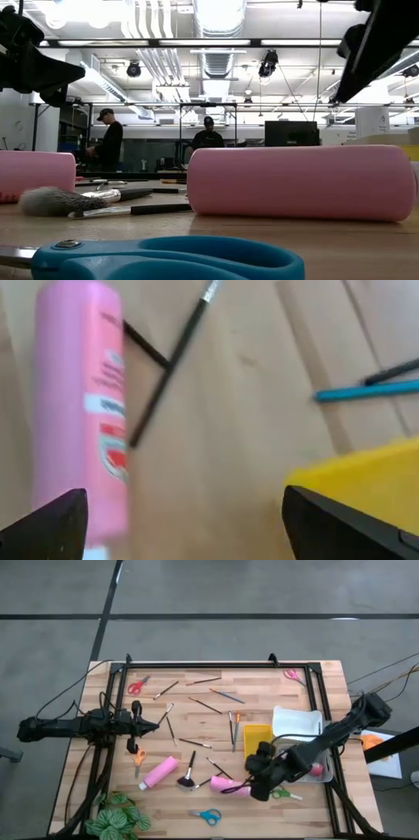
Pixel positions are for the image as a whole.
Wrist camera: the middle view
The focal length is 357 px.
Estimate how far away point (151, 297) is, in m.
0.236
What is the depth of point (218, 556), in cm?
20.4
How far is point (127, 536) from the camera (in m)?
0.208
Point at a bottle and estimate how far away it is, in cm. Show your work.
Location: (81, 407)
Endpoints: (34, 434), (123, 434)
Span in pixels = 123 - 34 = 89 px
Real span: about 4.5 cm
Distance from the camera = focal length * real span / span in pixels = 357 * 4.5 / 89 = 18.1 cm
